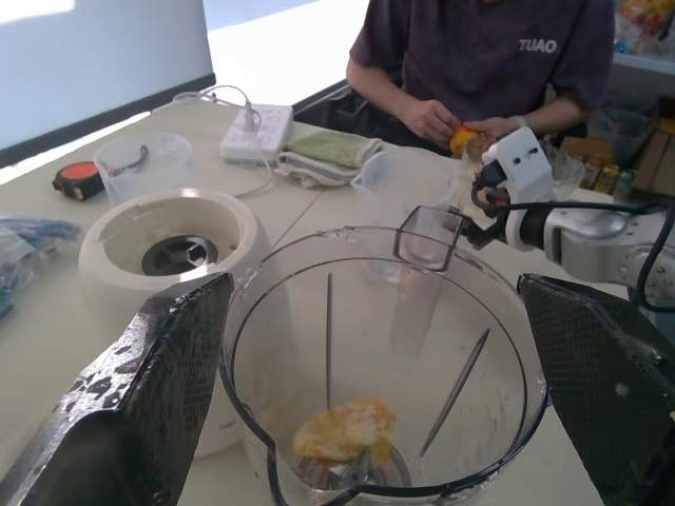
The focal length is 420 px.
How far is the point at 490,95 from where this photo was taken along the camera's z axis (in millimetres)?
941

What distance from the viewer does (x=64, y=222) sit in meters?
0.45

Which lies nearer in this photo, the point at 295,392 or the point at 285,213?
the point at 295,392

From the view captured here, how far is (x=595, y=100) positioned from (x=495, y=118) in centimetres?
27.8

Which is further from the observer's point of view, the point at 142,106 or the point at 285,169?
the point at 142,106

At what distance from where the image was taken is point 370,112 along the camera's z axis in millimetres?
1080

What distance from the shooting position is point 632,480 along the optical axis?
63mm

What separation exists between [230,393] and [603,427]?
0.11 meters

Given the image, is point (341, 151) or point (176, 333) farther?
point (341, 151)

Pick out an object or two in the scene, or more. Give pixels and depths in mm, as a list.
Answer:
- orange segments [344, 430]: 276 mm

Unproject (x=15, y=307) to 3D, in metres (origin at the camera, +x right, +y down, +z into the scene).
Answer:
(-0.302, 0.052, 0.392)

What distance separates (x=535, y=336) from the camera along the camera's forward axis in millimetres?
95

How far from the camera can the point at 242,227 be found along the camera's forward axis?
10.52 inches

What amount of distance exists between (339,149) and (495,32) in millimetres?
505

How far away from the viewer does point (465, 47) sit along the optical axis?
89.7 centimetres

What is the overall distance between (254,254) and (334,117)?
86.4 cm

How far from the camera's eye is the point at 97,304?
0.759 ft

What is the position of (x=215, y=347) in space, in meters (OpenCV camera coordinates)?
(-0.025, 0.020, 0.088)
